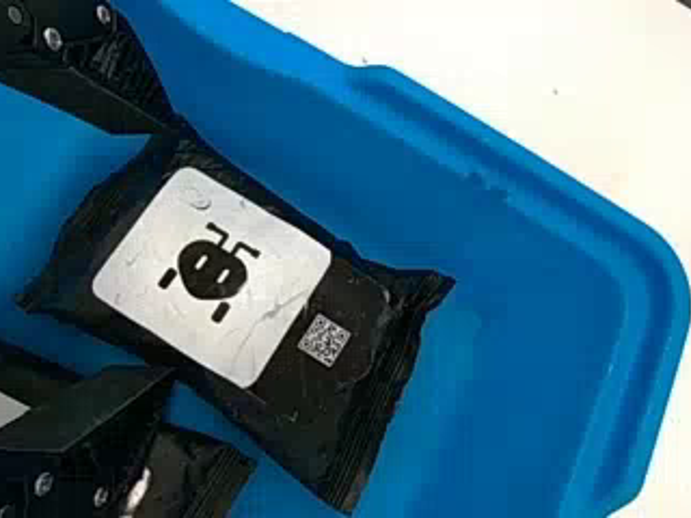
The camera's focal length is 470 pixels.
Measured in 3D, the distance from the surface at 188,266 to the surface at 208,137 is 6.1 cm.
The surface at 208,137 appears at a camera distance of 18.9 cm.
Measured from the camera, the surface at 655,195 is 23.8 cm away.
